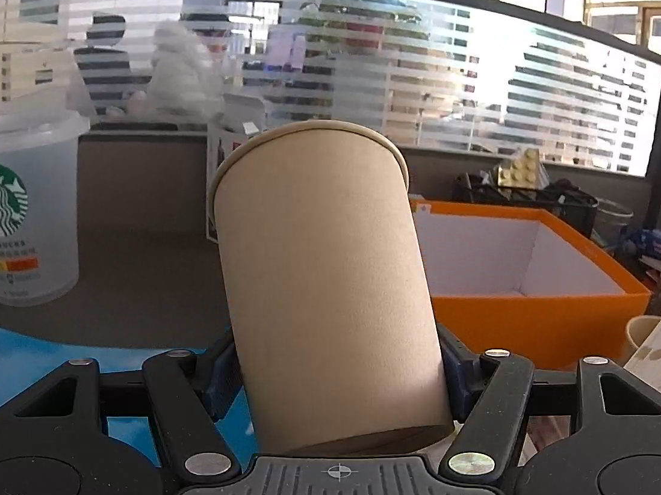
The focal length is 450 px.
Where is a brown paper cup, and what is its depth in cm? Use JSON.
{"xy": [322, 278], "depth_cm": 10.4}
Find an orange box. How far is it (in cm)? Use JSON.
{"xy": [533, 320], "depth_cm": 27.1}
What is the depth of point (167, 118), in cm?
52.0
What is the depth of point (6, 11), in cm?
42.6
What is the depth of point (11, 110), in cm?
47.7
